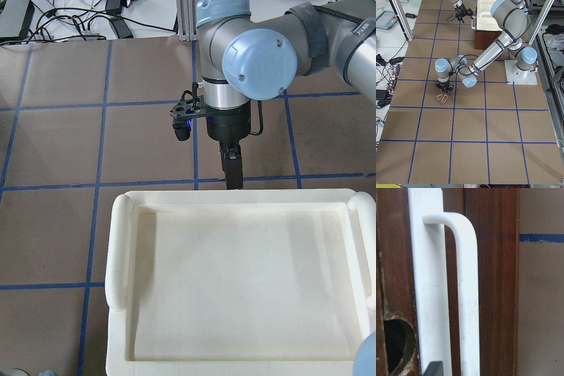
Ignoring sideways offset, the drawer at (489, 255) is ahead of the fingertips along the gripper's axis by 7.8 cm.
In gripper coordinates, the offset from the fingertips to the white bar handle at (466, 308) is 3.0 cm left, 4.0 cm up and 0.8 cm back.
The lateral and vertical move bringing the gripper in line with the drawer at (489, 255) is 1.9 cm left and 7.1 cm up.
